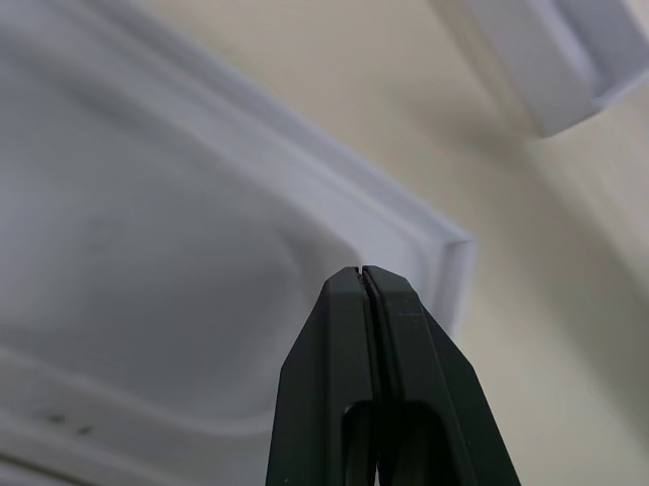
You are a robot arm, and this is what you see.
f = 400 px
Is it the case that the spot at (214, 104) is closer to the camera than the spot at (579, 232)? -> yes
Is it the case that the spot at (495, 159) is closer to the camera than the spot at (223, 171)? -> no
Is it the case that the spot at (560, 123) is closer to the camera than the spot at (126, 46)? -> no
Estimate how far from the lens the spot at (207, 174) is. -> around 10.2 centimeters
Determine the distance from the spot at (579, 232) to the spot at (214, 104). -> around 16.9 centimeters
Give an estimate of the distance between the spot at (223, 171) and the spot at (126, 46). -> around 3.8 centimeters
